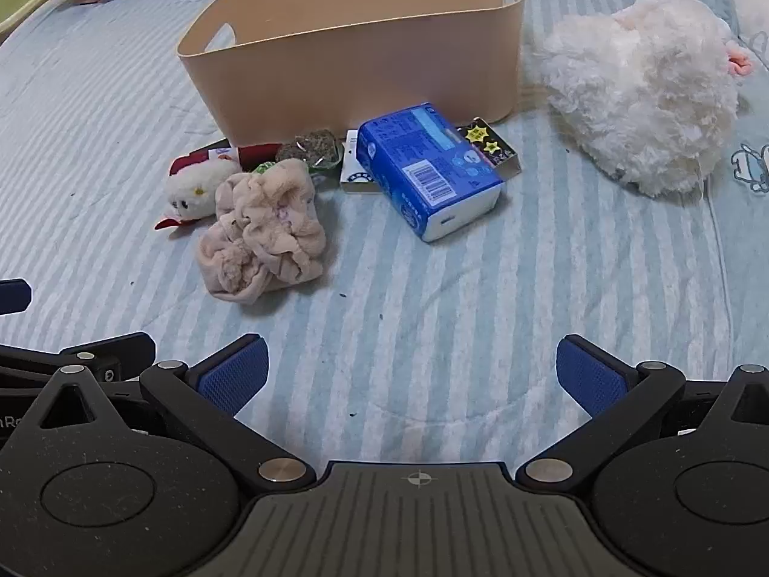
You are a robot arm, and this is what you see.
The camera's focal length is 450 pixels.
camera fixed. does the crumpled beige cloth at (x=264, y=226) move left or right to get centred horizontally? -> right
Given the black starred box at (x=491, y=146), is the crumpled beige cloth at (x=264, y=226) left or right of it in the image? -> left
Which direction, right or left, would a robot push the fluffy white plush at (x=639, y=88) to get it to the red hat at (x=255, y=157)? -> left
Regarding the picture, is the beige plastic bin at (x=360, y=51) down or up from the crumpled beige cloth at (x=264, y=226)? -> up
